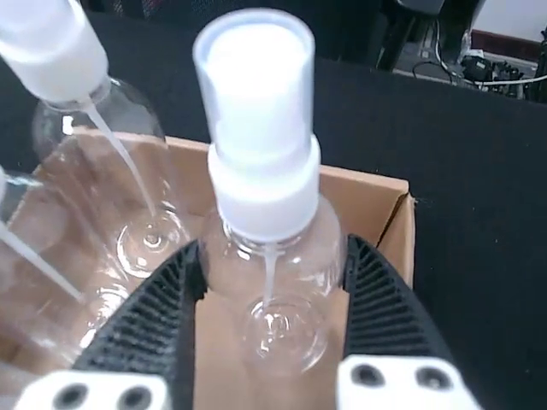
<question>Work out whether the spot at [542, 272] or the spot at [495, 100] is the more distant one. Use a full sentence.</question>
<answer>Depth comparison of the spot at [542, 272] and the spot at [495, 100]: the farther is the spot at [495, 100].</answer>
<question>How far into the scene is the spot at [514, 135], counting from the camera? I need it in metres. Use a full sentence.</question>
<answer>The spot at [514, 135] appears at a camera distance of 0.242 m.</answer>
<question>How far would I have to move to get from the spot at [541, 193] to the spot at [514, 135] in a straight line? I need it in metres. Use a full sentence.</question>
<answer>The distance of the spot at [541, 193] from the spot at [514, 135] is about 0.044 m.</answer>
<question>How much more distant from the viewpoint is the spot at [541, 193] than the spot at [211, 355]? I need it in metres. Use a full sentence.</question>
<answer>The difference in camera distance, the spot at [541, 193] minus the spot at [211, 355], is 0.046 m.</answer>
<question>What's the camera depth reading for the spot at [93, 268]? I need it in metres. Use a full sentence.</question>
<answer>The spot at [93, 268] lies at roughly 0.193 m from the camera.</answer>
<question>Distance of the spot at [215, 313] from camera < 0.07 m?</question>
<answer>Nope</answer>
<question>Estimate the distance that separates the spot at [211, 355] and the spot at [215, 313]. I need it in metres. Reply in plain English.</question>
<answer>Straight-line distance, the spot at [211, 355] to the spot at [215, 313]: 0.018 m.</answer>
